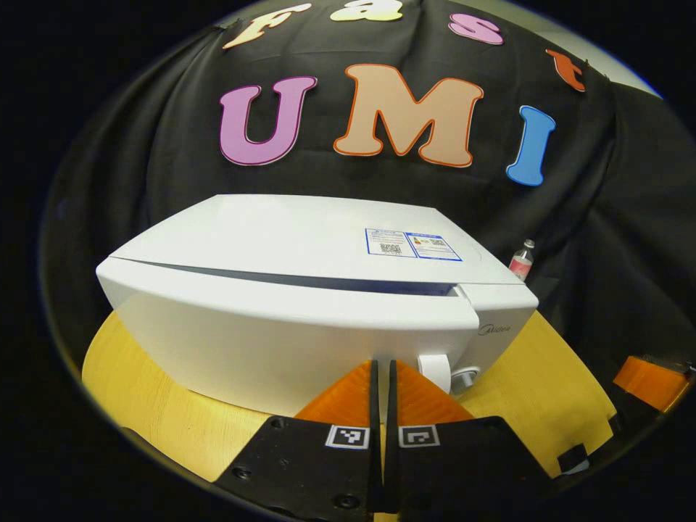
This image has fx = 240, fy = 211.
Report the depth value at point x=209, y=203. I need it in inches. 11.3 in
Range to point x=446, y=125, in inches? 16.9 in
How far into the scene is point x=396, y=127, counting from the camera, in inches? 17.6 in
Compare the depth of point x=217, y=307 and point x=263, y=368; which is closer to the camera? Point x=217, y=307
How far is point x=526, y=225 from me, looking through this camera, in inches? 20.1 in
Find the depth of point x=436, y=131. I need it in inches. 17.4 in
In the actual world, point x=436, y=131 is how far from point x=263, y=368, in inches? 23.4 in
